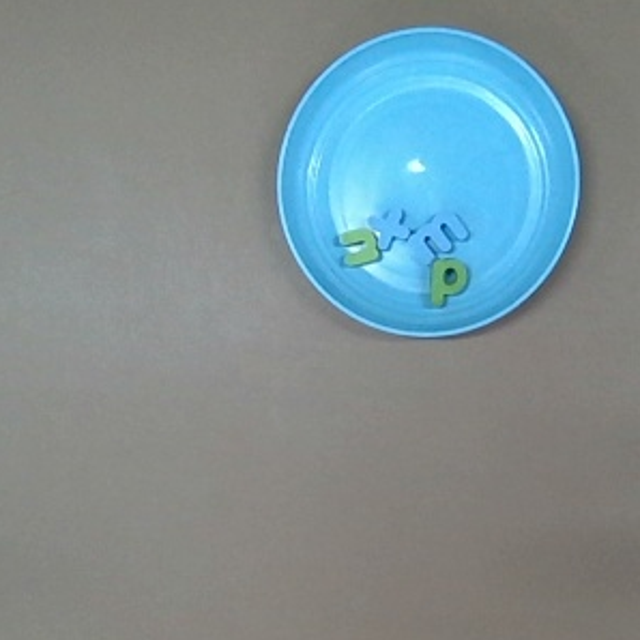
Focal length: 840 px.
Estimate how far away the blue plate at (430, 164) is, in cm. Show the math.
Real size ≈ 19.9 cm
Edge pixels: (320, 290), (536, 74)
Apparent size = √((536 - 320)² + (290 - 74)²) = 305 px
Distance from the camera = focal length × real size / apparent size = 840 × 19.9 / 305 = 54.8 cm
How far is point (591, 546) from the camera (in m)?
0.597
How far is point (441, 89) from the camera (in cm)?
55.5
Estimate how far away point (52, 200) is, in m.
0.588
